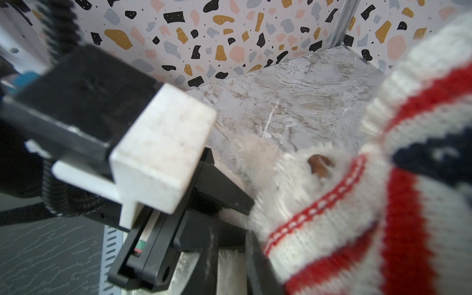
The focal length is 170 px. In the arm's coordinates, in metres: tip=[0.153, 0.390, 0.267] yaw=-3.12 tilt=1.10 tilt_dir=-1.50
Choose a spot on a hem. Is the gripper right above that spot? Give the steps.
Hem: pixel (318, 211)
Spot straight below the gripper: (231, 242)
Error right in the image ≈ 0.035 m
Error up in the image ≈ 0.001 m
Image right, in the arm's axes = (cos(yaw), sin(yaw)) = (cos(-3.12), sin(-3.12)) = (-1.000, -0.022)
Image up, in the arm's axes = (-sin(yaw), cos(yaw)) = (0.022, -1.000)
Move = error right × image right + error up × image up = 0.035 × (-1.000, -0.022) + 0.001 × (0.022, -1.000) = (-0.035, -0.002) m
New position = tip + move = (0.153, 0.390) + (-0.035, -0.002) = (0.118, 0.388) m
Length of the move = √((-0.035)² + (-0.002)²) = 0.035 m
Lined up (within 0.02 m)? 0.035 ≥ 0.02, so no
